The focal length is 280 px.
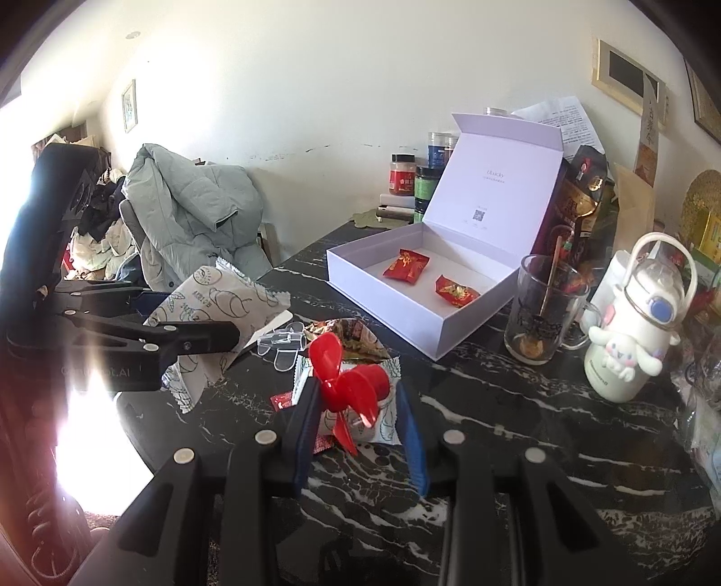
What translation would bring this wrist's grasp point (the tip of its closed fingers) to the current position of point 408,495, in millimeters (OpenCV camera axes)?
(39, 110, 55)

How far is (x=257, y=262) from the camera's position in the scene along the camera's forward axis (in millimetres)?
969

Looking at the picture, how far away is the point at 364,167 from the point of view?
71.9cm

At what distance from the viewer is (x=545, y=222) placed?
1.194ft

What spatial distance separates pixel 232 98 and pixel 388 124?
2.176 ft

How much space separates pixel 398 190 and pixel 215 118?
88.4 centimetres

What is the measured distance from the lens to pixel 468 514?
47 mm

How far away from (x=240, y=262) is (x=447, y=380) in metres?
0.881

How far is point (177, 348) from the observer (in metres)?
0.117

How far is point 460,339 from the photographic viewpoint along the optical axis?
32.0cm

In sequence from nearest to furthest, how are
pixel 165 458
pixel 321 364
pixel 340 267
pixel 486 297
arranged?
pixel 321 364 < pixel 165 458 < pixel 486 297 < pixel 340 267

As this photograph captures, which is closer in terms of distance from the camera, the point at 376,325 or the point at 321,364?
the point at 321,364

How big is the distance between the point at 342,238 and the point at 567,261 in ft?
1.510

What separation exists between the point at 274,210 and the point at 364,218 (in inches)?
17.50

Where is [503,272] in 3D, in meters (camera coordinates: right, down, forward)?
(0.241, -0.066, 0.411)

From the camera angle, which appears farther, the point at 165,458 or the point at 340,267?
the point at 340,267

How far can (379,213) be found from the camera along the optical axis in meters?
0.703

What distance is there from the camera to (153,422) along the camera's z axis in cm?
23.2

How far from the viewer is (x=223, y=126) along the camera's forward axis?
2.775 feet

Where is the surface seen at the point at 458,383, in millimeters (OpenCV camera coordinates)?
(107, 77, 275)

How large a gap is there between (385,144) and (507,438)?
0.725 metres

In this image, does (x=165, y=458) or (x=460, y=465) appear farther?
(x=165, y=458)

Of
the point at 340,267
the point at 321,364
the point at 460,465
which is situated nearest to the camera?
the point at 460,465

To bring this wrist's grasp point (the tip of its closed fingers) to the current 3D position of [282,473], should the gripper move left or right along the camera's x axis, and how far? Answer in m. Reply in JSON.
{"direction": "left", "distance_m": 0.022}

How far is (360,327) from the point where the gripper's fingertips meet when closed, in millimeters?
157

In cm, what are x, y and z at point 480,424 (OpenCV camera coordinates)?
(11.7, 10.8, 23.2)

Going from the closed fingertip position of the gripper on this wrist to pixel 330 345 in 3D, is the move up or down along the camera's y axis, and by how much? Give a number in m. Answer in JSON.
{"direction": "up", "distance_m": 0.022}
